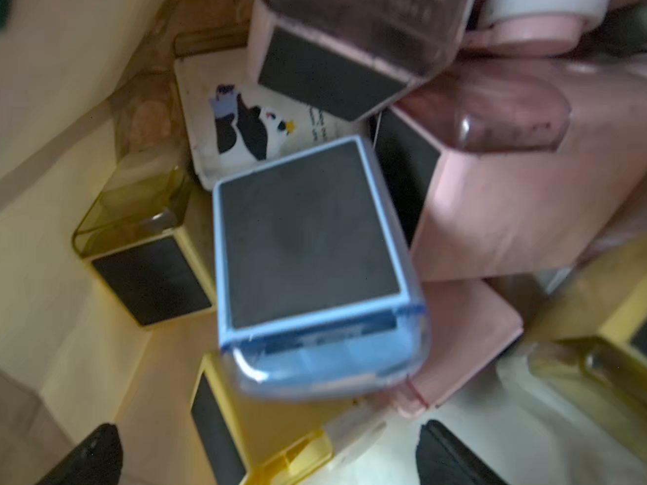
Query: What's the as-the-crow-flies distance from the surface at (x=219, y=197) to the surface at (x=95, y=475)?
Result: 3.0 in.
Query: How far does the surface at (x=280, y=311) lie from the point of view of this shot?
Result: 3.3 in.
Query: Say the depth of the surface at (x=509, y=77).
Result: 4.8 in.
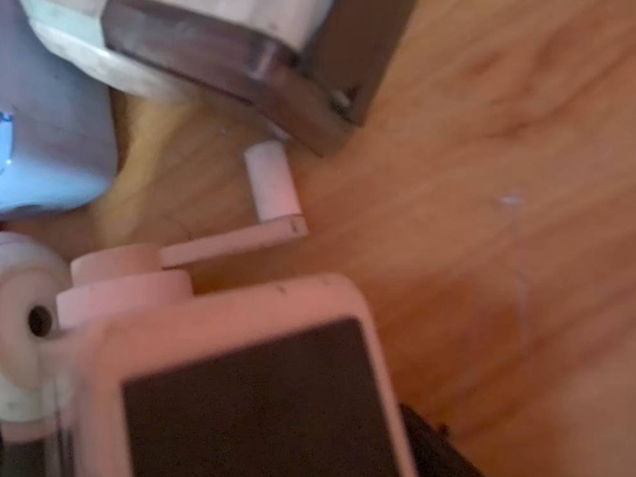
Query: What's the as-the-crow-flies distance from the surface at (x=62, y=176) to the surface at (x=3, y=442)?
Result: 2.6 in.
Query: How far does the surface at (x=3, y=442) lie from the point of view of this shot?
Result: 3.4 in.
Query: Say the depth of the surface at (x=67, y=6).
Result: 3.0 in.
